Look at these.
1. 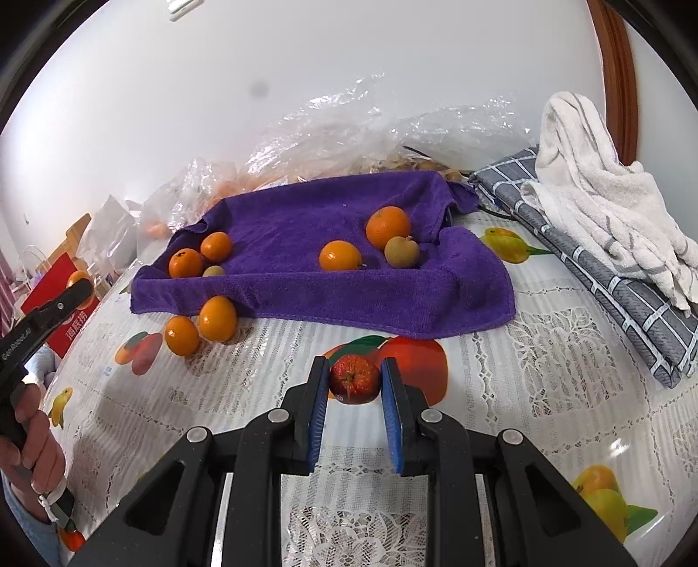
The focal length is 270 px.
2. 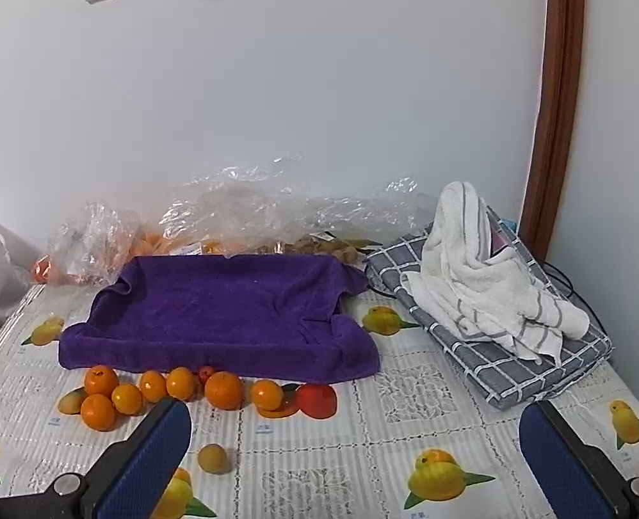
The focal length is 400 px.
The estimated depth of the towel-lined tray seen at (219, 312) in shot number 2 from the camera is 52 cm.
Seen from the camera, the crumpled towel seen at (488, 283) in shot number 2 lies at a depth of 44 cm.
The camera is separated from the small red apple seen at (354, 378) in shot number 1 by 11 cm.
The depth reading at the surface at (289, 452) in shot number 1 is 7 cm.
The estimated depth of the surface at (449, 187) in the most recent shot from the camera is 55 cm.
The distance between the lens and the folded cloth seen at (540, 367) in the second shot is 39 cm.
